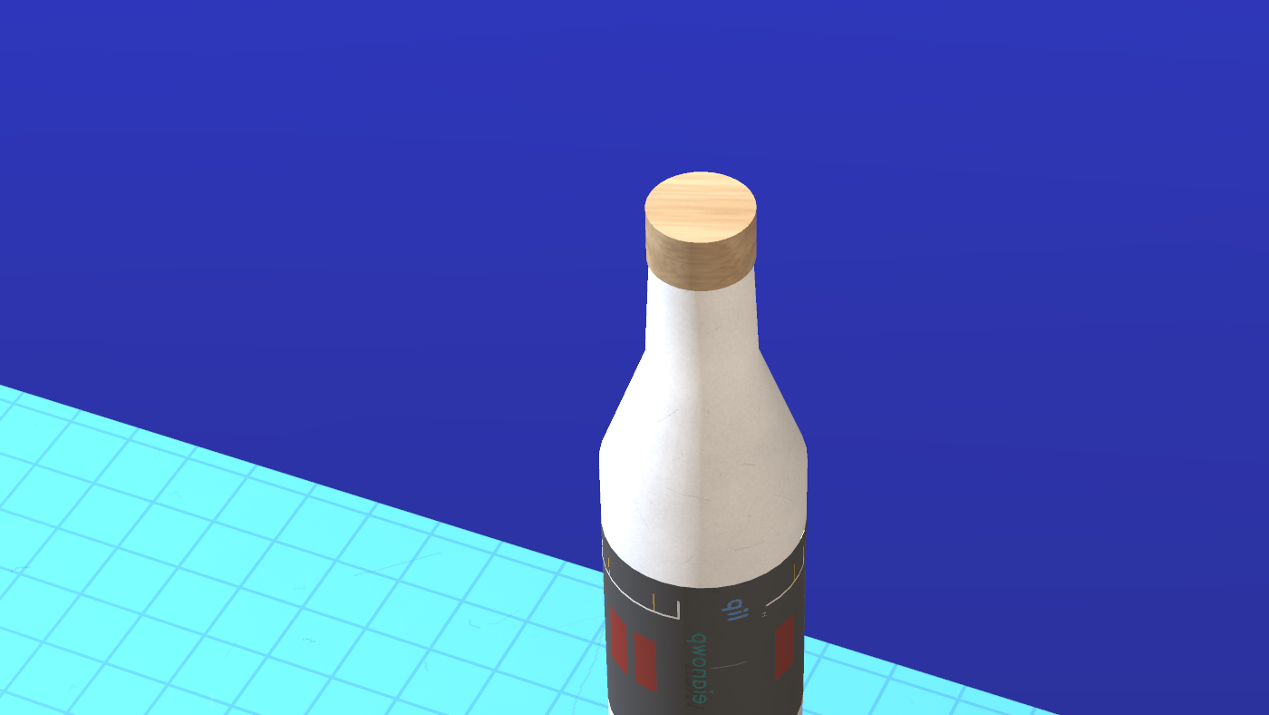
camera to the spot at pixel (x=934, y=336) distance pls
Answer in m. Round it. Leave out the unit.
1.5

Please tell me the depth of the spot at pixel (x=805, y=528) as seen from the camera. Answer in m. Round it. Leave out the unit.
1.0

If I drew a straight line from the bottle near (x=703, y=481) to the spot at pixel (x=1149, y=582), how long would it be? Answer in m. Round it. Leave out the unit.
0.6

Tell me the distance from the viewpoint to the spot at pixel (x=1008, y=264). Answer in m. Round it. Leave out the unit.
1.4

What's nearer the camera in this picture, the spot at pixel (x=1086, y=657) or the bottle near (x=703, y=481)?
bottle near (x=703, y=481)

